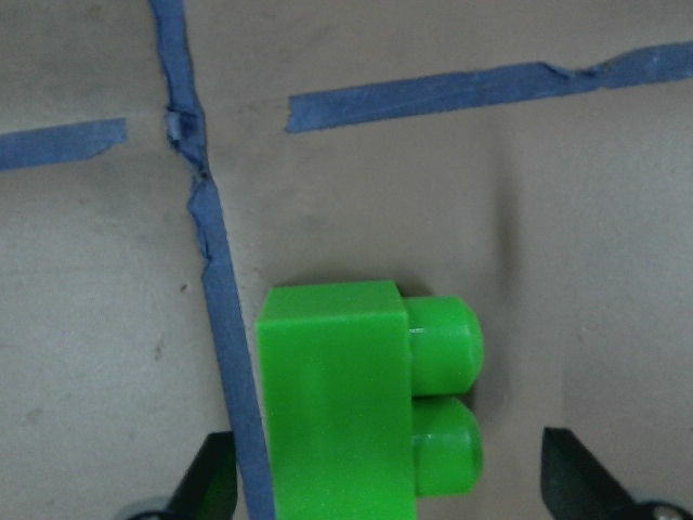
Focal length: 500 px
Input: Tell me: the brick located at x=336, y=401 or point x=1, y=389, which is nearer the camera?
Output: brick located at x=336, y=401
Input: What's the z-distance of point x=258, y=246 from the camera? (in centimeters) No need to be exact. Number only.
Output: 15
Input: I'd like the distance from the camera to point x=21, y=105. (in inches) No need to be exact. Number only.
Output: 6
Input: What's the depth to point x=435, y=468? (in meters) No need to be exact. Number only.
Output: 0.14
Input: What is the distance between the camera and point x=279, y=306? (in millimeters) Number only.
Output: 135
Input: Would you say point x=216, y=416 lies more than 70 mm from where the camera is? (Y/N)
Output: Y
